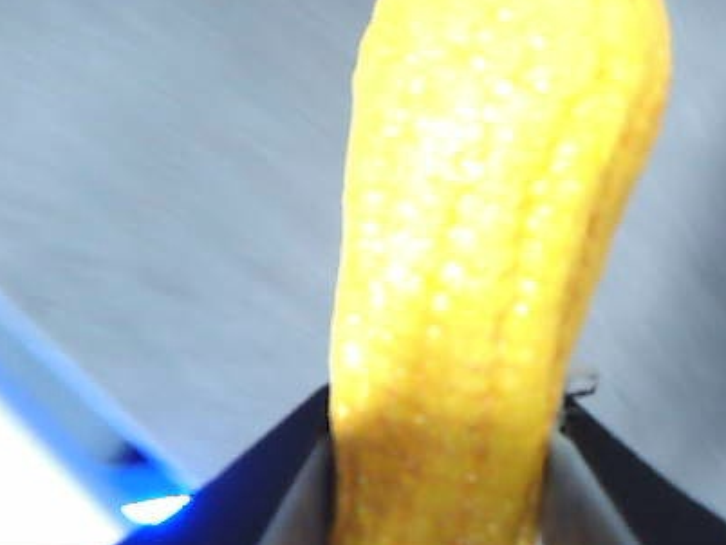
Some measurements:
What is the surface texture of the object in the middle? It is bumpy, with rows of small rounded kernels.
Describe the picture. A close-up, slightly blurry view shows a bright yellow ear of corn between dark gripper fingers, with a grey surface behind it and a blue and white area at the lower left.
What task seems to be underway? The gripper seems to be holding or picking up an ear of corn.
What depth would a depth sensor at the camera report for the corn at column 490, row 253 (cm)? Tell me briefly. 9.2 centimeters or so.
